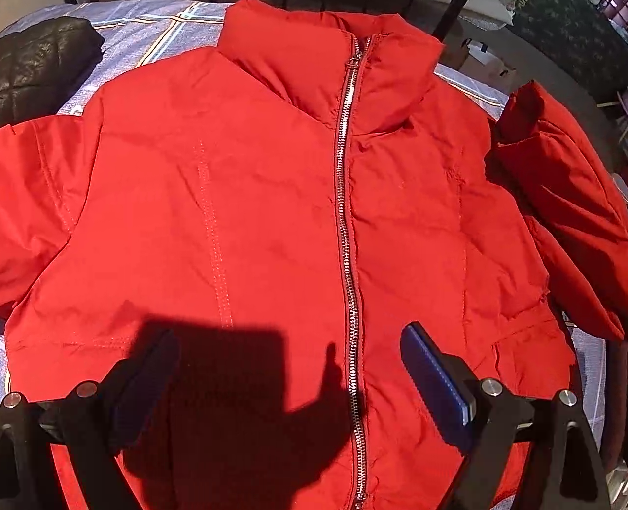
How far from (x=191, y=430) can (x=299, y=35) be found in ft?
1.166

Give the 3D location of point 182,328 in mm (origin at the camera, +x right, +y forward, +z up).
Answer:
(-82, 176, -48)

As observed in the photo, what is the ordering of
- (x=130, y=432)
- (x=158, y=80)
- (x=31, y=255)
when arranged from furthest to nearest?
1. (x=158, y=80)
2. (x=31, y=255)
3. (x=130, y=432)

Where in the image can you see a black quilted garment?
(40, 63)

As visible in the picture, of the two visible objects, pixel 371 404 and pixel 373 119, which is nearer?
pixel 371 404

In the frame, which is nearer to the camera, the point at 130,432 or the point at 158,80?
the point at 130,432

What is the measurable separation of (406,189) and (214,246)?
165 mm

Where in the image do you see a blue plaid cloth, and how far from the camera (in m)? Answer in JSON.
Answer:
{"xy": [153, 25], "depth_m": 0.308}

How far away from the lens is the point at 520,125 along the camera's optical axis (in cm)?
26.3

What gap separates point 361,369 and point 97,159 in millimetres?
262

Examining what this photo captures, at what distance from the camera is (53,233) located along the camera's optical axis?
0.163 m

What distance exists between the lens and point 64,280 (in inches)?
6.31

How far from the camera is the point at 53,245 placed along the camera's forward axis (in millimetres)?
161

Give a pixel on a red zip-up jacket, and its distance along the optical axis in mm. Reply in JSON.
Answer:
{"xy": [270, 216], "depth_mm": 215}

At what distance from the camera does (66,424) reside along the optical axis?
0.048 meters

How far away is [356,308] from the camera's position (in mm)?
208

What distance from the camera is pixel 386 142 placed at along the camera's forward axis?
263mm

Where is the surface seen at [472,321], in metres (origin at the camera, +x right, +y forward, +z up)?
(0.135, 0.229, -0.056)

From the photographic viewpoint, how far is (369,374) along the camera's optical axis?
19.6cm

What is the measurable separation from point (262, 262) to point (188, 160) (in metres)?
0.101
